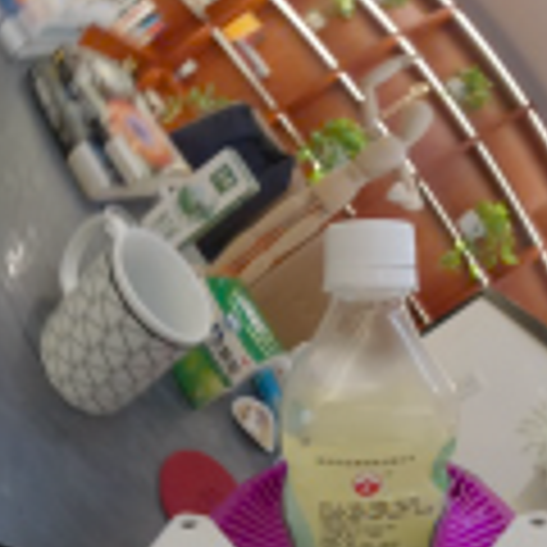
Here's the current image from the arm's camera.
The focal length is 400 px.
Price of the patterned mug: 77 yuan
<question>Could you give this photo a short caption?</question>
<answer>A cluttered table near plant shelves</answer>
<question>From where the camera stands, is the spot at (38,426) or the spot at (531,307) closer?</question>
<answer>the spot at (38,426)</answer>
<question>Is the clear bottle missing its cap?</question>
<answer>No, the bottle has its cap on.</answer>
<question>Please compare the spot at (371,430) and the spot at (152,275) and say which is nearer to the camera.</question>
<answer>the spot at (371,430)</answer>
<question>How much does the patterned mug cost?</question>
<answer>The patterned mug costs 77 yuan.</answer>
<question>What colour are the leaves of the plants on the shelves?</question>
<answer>Green</answer>
